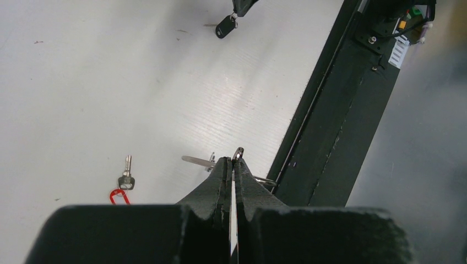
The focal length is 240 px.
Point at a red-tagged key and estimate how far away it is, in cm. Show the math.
Location: (117, 193)
Endpoints: (109, 196), (127, 196)
Span in pixels = 127 − 109 = 18 px
Physical span ≈ 2.6 cm
Depth = focal length × physical span ÷ span in pixels = 240 × 2.6 ÷ 18 = 34.7 cm
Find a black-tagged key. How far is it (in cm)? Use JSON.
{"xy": [227, 25], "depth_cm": 38.0}
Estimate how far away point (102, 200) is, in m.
0.35
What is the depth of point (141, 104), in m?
0.38
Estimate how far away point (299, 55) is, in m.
0.43
